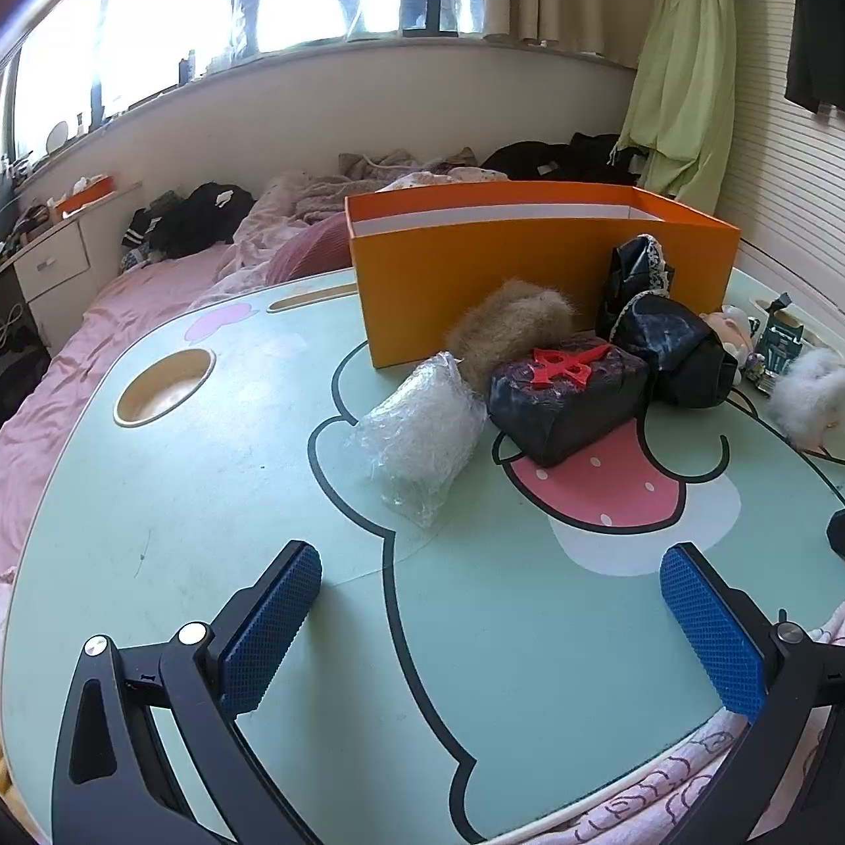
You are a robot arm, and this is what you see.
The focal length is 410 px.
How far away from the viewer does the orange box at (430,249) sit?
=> Approximately 17.0 centimeters
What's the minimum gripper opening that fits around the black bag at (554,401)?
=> Approximately 4.1 centimeters
